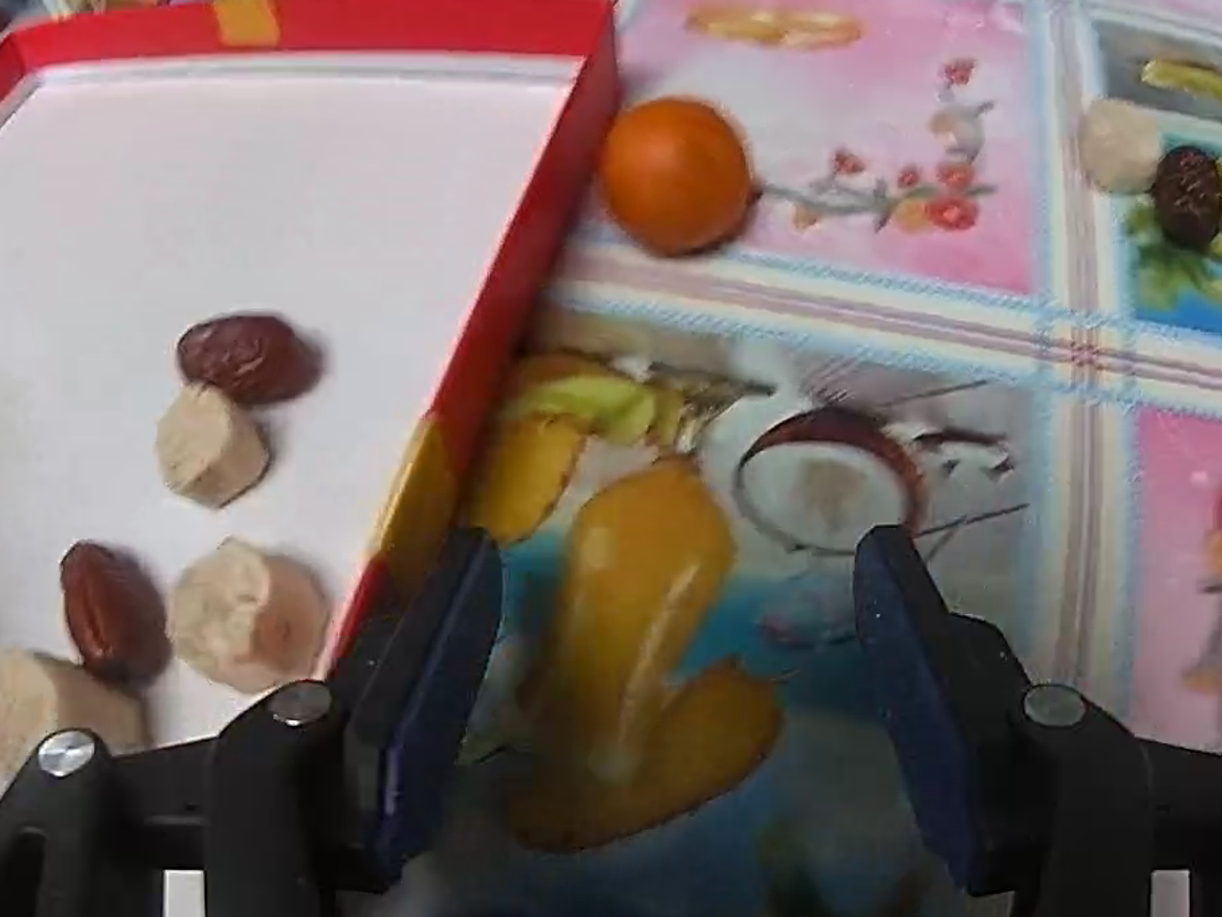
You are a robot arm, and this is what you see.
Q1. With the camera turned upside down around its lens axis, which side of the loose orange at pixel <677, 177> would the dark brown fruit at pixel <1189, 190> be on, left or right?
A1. left

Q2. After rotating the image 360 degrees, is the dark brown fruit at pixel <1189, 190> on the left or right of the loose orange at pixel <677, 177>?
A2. right

